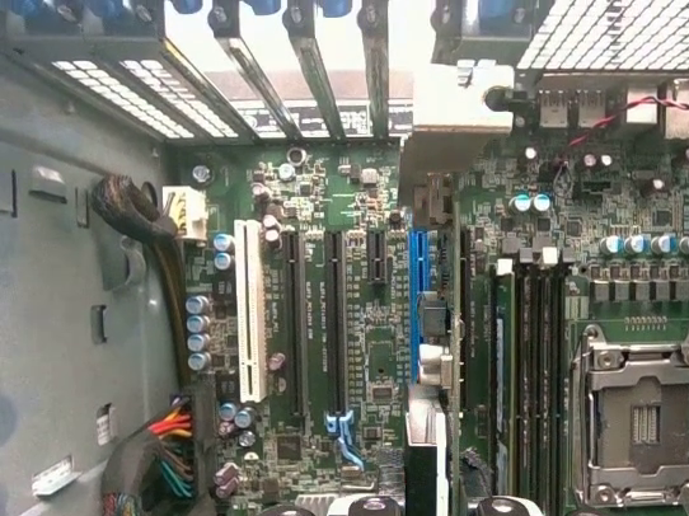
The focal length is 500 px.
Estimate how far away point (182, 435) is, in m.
0.224
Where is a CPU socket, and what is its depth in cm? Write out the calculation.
Position in the image: (642, 397)
Opposite edges: (644, 343), (644, 505)
Span in the image = 505 − 343 = 162 px
Actual span ≈ 8.4 cm
Depth = focal length × actual span / span in the image = 500 × 8.4 / 162 = 25.9 cm
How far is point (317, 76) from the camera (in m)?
0.168
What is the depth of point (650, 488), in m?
0.255
